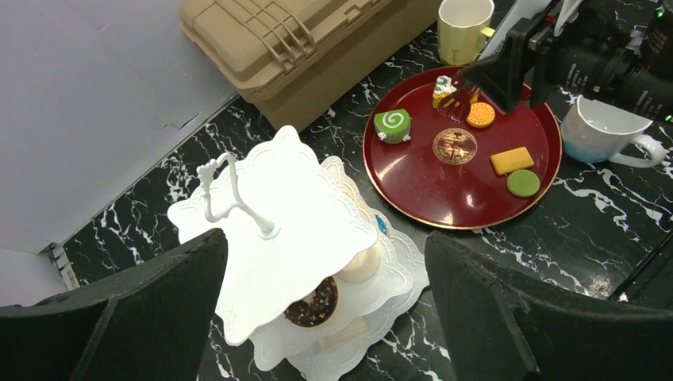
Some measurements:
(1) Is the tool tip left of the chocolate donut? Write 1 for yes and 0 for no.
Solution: 0
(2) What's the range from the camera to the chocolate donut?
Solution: The camera sees the chocolate donut at a depth of 36.2 cm.
